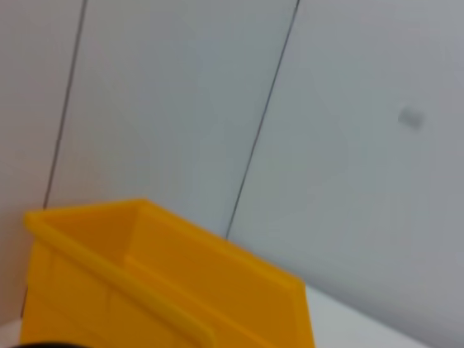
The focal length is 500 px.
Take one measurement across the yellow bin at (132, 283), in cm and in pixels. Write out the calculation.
True size ≈ 22.2 cm
Opposite edges: (28, 288), (304, 288)
Size in the image = 304 - 28 = 276 px
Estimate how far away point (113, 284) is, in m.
0.35
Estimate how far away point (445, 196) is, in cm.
67.0
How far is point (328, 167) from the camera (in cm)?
73.6
